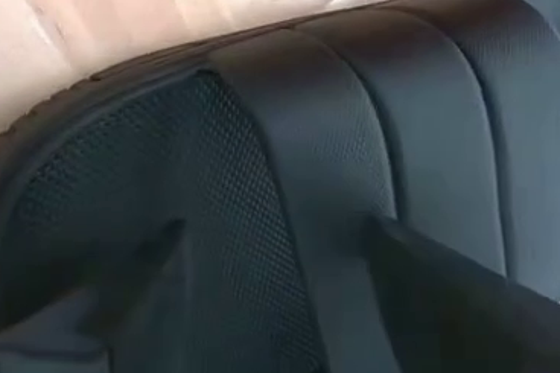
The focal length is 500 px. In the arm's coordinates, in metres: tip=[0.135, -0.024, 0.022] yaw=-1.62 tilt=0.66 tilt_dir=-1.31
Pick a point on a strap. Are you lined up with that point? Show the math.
Strap: at (297, 87)
Going straight down, the gripper lands at: (288, 233)
Error right in the image ≈ -0.001 m
Error up in the image ≈ 0.032 m
Image right, in the arm's axes = (cos(yaw), sin(yaw)) = (cos(-1.62), sin(-1.62)) = (-0.049, -0.999)
Image up, in the arm's axes = (-sin(yaw), cos(yaw)) = (0.999, -0.049)
Move = error right · image right + error up · image up = -0.001 · (-0.049, -0.999) + 0.032 · (0.999, -0.049) = (0.032, -0.001) m
New position = tip + move = (0.135, -0.024) + (0.032, -0.001) = (0.167, -0.025) m
Length of the move = √(0.032² + (-0.001)²) = 0.032 m
Lined up (within 0.02 m)? 0.032 ≥ 0.02, so no
